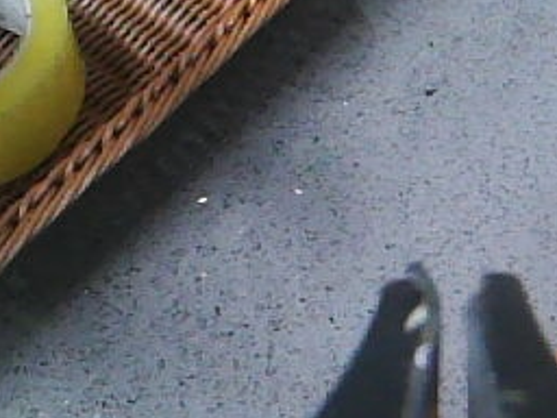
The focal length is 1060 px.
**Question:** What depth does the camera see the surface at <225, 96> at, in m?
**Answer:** 0.523 m

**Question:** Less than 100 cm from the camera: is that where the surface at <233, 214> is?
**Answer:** yes

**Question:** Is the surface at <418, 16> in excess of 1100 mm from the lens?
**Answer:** no

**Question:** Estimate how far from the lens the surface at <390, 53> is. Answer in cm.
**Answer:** 53.1 cm

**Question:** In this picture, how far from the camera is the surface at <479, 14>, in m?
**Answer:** 0.540 m

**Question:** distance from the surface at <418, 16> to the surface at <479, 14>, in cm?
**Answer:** 3.2 cm

